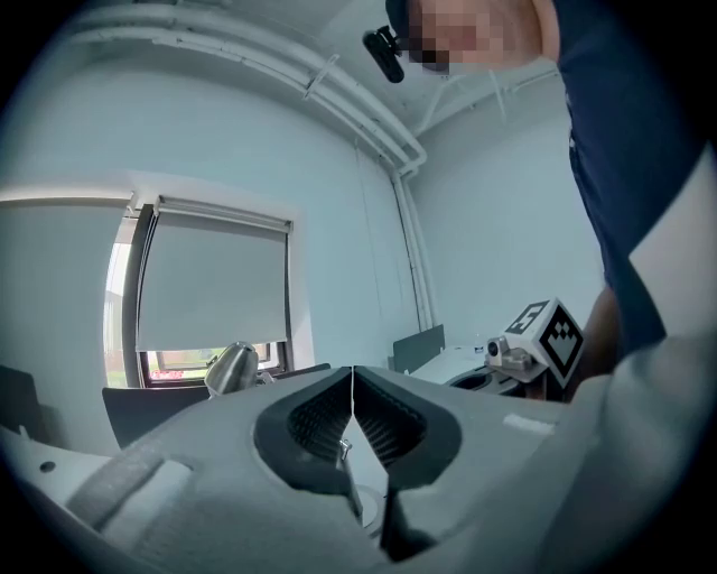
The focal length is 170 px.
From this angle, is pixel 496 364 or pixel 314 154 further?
pixel 314 154

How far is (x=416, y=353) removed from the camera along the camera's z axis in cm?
107.5

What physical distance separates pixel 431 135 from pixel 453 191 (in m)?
0.947

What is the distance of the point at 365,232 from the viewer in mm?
1202

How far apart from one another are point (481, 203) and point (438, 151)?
0.883 metres

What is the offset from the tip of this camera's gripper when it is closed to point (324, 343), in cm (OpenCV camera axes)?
(-16.0, 22.1, 64.7)

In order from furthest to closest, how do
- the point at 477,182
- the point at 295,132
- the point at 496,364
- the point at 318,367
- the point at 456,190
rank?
the point at 456,190, the point at 477,182, the point at 295,132, the point at 318,367, the point at 496,364

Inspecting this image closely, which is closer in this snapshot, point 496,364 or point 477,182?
point 496,364

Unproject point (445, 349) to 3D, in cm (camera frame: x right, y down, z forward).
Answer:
(82.4, 60.1, 141.7)

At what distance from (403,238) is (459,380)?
1.582m

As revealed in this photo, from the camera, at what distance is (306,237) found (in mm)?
834

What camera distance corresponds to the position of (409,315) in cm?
135.3

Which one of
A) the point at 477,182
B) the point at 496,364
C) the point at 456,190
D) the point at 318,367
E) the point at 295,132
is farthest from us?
the point at 456,190

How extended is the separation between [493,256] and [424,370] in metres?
1.165

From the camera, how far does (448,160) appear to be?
1529mm

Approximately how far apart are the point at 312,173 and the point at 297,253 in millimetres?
571

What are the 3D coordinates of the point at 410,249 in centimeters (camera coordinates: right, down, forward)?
(52.6, -34.9, 159.6)

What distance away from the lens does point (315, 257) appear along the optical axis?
33.27 inches

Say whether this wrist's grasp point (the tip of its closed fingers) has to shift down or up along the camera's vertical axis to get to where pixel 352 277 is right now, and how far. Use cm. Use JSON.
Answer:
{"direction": "up", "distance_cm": 9.8}

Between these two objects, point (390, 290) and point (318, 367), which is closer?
point (318, 367)

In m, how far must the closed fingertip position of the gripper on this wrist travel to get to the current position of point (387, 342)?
1.042

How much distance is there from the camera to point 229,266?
2.313ft

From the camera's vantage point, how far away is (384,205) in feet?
4.982

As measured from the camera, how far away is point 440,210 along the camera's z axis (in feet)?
5.315

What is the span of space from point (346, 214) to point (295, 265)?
50.9 centimetres

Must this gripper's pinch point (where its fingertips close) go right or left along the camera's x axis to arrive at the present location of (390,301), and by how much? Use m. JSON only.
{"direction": "right", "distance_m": 0.236}

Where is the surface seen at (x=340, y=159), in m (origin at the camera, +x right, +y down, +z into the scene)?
(-0.141, -1.042, 1.215)
